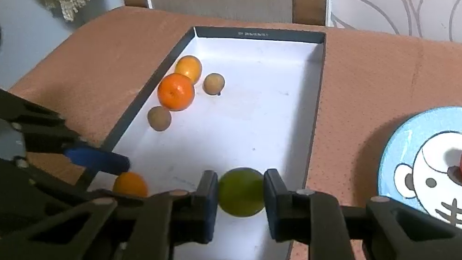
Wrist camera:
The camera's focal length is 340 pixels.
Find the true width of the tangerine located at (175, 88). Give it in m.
0.039 m

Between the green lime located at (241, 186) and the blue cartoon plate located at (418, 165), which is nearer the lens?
The green lime

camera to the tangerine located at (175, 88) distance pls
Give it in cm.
35.2 cm

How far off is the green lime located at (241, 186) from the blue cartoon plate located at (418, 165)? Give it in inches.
8.2 in

